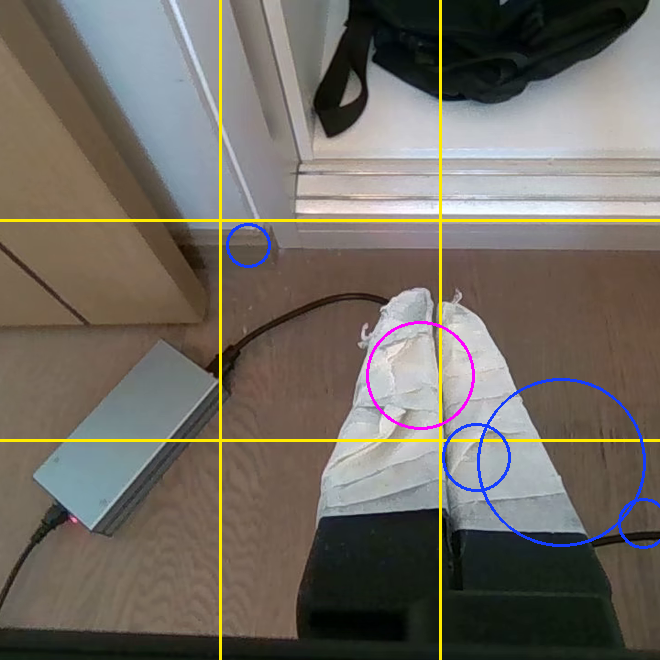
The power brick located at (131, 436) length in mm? 220 mm
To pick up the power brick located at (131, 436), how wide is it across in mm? 113 mm
